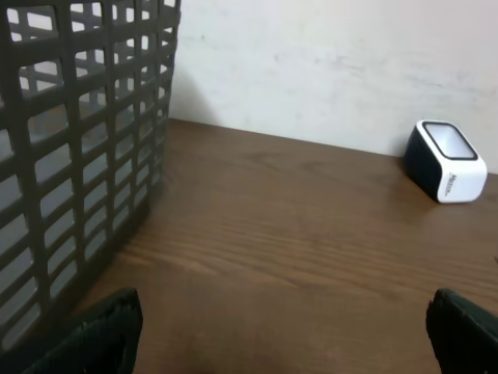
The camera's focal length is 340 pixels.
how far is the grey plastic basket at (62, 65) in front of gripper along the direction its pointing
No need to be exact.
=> 10 cm
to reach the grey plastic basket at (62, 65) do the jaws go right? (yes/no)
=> no
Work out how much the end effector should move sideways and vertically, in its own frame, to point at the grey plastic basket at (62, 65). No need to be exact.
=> left by 11 cm and up by 5 cm
